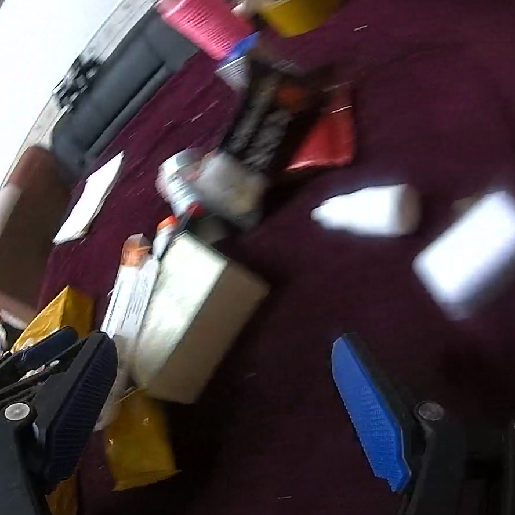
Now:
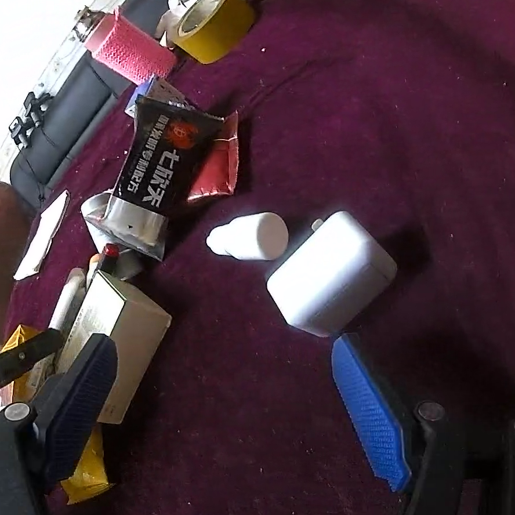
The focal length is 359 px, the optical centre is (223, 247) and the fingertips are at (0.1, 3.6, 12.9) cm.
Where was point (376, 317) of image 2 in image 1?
[513, 302]
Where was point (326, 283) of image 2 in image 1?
[482, 264]
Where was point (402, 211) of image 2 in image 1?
out of view
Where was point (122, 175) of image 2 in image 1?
[223, 131]
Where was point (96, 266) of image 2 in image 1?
[172, 228]
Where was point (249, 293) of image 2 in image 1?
[369, 268]
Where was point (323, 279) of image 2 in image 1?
[479, 259]
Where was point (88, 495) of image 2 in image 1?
[141, 482]
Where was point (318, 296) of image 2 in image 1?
[474, 276]
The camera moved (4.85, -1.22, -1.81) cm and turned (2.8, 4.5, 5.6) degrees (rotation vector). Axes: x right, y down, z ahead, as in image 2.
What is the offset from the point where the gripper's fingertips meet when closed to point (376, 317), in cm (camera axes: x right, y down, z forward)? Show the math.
Same point in image 1: (513, 302)
Lens distortion: too large to triangulate
Depth by eye ≈ 13.9 cm
Right of the camera ≈ 6.5 cm
Down from the camera ≈ 2.9 cm
Offset = (right, down, depth) − fingertips = (6.5, 2.9, 13.9) − (0.1, 3.6, 12.9) = (6.4, -0.7, 1.0) cm
If I closed now, would that point be between the fingertips? no
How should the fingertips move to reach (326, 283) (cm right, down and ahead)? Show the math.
Same point in image 1: (482, 264)
Lens distortion: too large to triangulate
Depth by eye ≈ 12.4 cm
Right of the camera ≈ 3.7 cm
Down from the camera ≈ 1.3 cm
Offset = (right, down, depth) − fingertips = (3.7, 1.3, 12.4) − (0.1, 3.6, 12.9) = (3.6, -2.3, -0.5) cm
If I closed now, would that point be between the fingertips? no
